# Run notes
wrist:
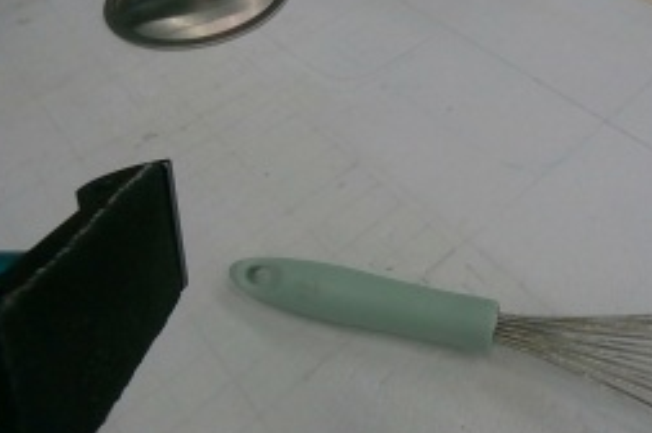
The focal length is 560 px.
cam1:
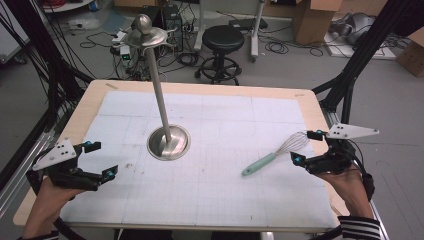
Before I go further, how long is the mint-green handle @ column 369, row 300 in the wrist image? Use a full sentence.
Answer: The longest measurement of the mint-green handle @ column 369, row 300 in the wrist image is around 12.2 centimeters.
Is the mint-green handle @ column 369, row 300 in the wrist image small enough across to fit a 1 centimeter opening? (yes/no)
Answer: No.
